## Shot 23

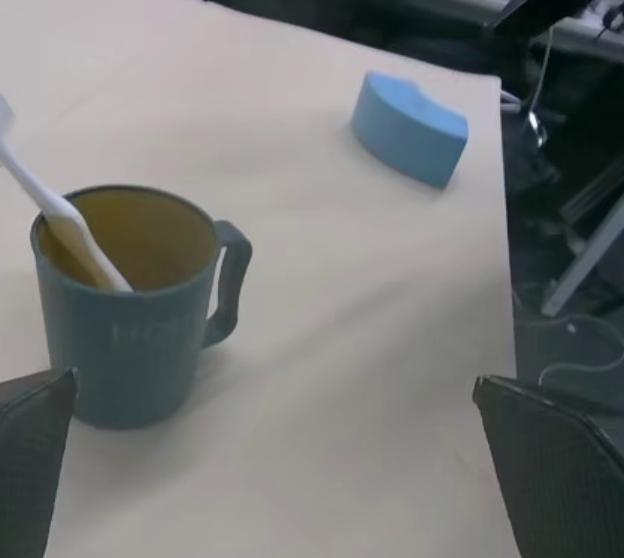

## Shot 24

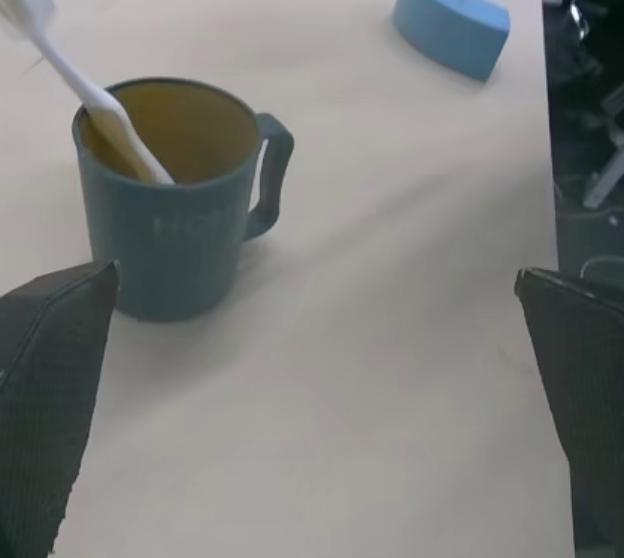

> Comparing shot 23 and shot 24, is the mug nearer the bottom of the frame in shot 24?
no
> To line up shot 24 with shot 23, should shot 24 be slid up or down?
down
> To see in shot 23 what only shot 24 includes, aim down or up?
down
